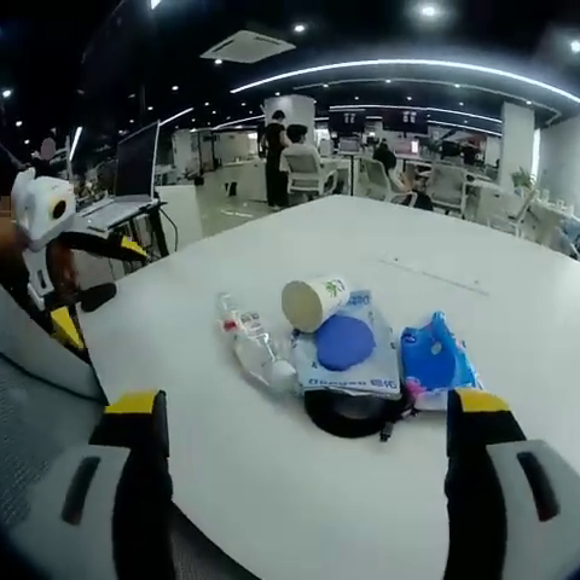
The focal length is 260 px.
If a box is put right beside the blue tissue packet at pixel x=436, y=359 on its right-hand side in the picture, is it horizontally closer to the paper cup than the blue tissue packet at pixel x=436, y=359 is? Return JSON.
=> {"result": "no"}
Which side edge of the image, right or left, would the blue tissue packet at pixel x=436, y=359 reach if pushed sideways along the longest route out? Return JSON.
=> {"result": "left"}
